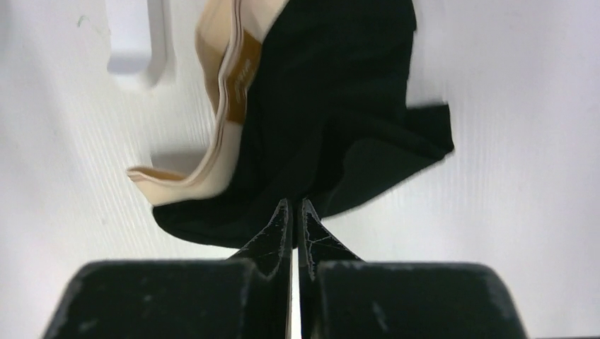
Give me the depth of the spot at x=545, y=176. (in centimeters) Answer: 21.9
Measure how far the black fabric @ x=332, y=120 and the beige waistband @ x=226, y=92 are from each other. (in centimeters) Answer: 7.1
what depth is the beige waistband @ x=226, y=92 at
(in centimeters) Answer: 18.8
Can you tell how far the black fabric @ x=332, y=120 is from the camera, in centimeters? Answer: 20.3
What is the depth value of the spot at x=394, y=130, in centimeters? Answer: 19.8
